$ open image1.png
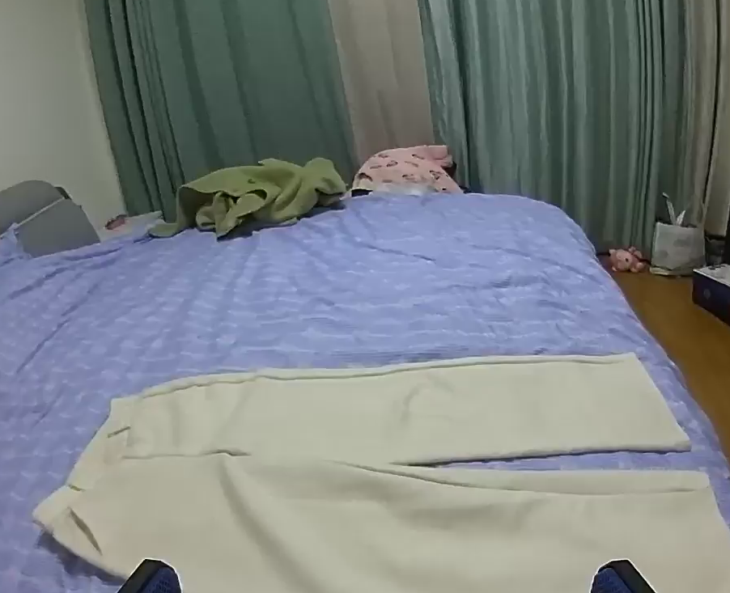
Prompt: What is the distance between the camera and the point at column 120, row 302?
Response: It's about 1.28 m away.

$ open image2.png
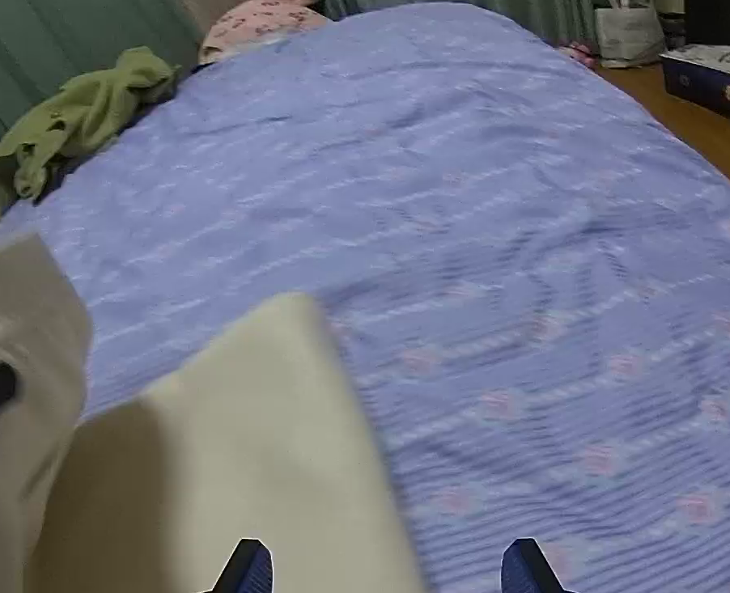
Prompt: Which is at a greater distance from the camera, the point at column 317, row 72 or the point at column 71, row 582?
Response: The point at column 317, row 72, it's more distant.

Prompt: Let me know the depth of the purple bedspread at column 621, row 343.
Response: It's 0.29 m away.

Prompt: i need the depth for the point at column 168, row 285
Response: Maybe 0.47 m.

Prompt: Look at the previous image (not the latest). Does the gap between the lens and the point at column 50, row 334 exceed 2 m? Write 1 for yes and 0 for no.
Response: 0

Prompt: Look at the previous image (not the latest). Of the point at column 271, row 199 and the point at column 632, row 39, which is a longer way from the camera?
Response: The point at column 632, row 39, it's more distant.

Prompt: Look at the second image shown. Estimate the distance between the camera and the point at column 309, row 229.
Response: Roughly 0.46 m.

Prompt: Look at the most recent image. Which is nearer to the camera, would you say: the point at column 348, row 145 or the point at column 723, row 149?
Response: The point at column 348, row 145 is the nearer one.

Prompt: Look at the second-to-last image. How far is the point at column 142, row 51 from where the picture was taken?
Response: Its depth is about 2.30 m.

